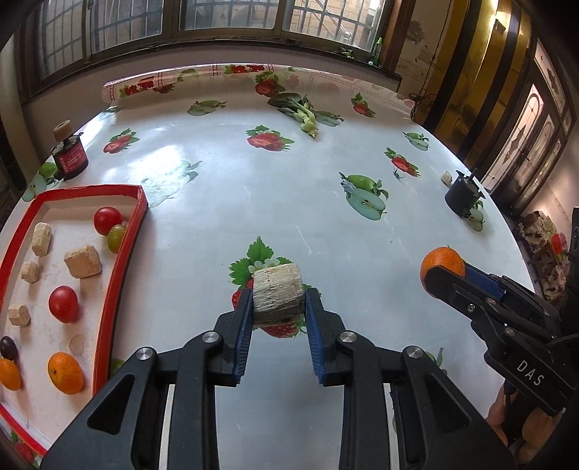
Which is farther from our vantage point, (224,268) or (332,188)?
(332,188)

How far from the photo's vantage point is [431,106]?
1.011 metres

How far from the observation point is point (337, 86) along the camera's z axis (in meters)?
0.491

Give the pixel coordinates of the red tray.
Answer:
(119, 268)

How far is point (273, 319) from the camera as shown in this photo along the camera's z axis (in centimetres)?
11.6

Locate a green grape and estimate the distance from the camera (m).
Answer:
(116, 238), 0.169 m

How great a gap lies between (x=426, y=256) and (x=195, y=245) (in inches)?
7.78

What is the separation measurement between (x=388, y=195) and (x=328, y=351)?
28.8cm

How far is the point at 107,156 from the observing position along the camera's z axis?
27.6cm

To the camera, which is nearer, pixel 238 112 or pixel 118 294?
pixel 118 294

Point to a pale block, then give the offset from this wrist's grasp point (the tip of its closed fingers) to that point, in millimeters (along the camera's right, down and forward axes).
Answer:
[278, 295], offset (0, -4, -15)

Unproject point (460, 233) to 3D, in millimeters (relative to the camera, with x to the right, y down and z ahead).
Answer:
(306, -6, 283)

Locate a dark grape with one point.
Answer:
[8, 348]

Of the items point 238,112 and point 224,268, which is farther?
point 238,112

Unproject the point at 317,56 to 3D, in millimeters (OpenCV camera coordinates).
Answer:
(220, -1002, 918)

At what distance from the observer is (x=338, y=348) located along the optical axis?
0.250 feet

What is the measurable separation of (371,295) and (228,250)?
0.473 ft

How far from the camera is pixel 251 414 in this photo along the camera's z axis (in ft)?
0.404

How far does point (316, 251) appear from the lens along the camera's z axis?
22.0 centimetres

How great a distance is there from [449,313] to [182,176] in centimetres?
36.9

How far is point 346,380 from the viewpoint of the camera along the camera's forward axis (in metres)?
0.066
